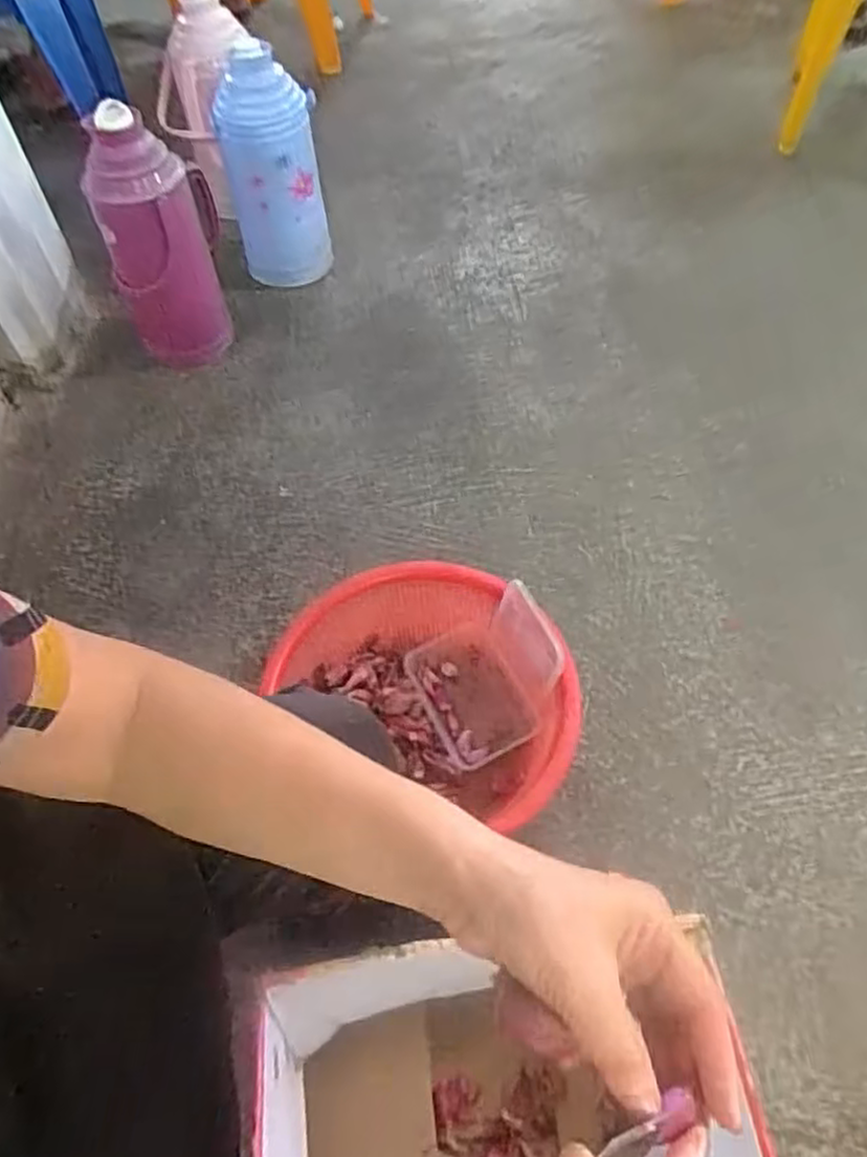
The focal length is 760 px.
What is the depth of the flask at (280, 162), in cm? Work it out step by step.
Endpoints: (250, 37), (288, 288)
Physical span ≈ 45.4 cm
Apparent span = √((288 - 250)² + (288 - 37)²) = 254 px
Distance from the camera = focal length · physical span / apparent span = 760 · 45.4 / 254 = 135.8 cm
